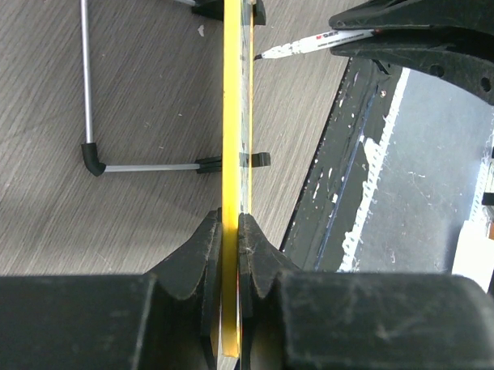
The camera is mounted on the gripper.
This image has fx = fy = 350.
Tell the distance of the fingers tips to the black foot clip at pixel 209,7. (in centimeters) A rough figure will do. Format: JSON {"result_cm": 24}
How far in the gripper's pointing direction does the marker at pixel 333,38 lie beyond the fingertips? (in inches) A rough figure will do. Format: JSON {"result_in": 6}
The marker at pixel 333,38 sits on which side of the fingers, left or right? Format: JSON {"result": "right"}
